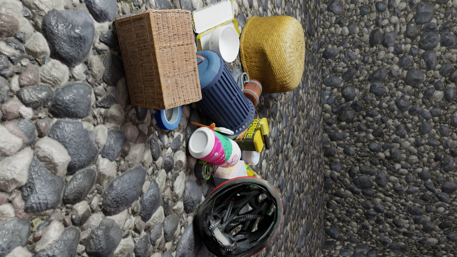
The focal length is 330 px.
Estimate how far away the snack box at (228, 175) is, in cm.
108.6
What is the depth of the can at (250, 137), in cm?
119.7
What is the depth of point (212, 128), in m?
0.924
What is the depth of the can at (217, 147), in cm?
94.4
